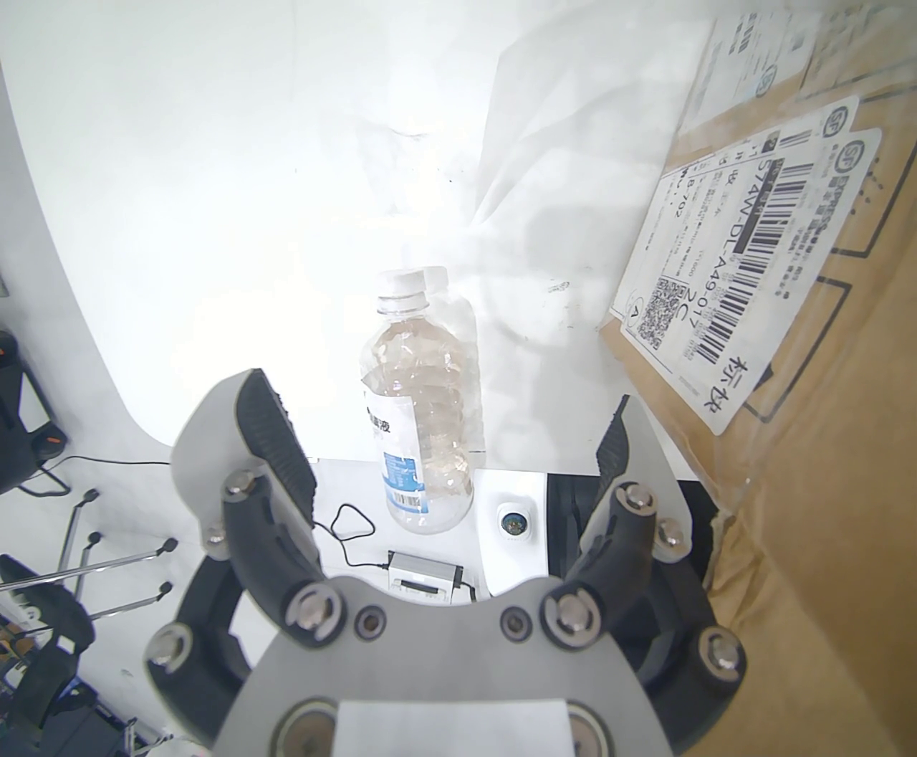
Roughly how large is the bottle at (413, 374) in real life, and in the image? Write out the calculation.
True size ≈ 17.6 cm
Endpoints: (403, 270), (429, 533)
Apparent size = √((429 − 403)² + (533 − 270)²) = 264 px
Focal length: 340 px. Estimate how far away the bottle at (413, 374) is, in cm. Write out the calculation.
Depth = focal length × true size / apparent size = 340 × 17.6 / 264 = 22.7 cm
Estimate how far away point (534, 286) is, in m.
0.221
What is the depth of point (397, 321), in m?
0.240
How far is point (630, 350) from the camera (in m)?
0.162
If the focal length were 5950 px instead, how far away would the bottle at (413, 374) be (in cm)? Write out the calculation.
Depth = focal length × true size / apparent size = 5950 × 17.6 / 264 = 396.7 cm
